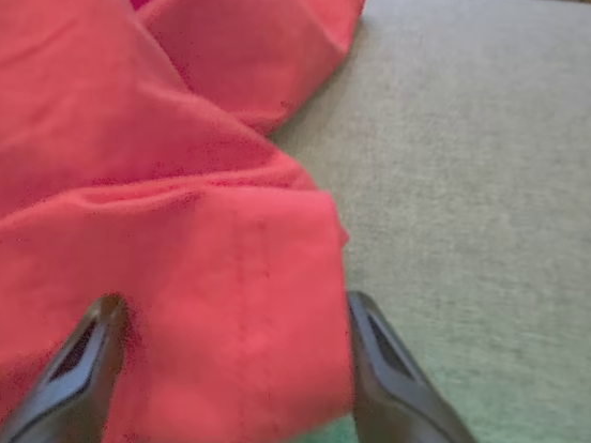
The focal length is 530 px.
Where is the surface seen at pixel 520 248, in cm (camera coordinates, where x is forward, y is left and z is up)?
(16.2, -6.4, -0.8)

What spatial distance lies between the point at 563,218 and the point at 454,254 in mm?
38

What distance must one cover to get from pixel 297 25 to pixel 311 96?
0.085ft

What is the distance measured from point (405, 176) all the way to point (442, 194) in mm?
13

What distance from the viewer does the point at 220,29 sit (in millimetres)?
177

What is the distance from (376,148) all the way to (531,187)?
4.9 cm

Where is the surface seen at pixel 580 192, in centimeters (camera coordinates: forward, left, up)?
(17.8, -8.8, 0.9)

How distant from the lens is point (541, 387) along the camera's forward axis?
0.137 metres

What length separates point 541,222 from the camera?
0.554ft

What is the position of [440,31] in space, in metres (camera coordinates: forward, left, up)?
(0.228, -0.059, 0.079)

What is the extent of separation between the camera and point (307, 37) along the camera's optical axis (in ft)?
0.626

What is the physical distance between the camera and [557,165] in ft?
0.606

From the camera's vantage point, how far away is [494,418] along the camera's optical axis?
0.433 ft

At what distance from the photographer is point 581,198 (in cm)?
17.6

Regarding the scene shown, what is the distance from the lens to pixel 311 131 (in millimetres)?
188

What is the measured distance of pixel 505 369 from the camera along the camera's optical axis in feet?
0.457
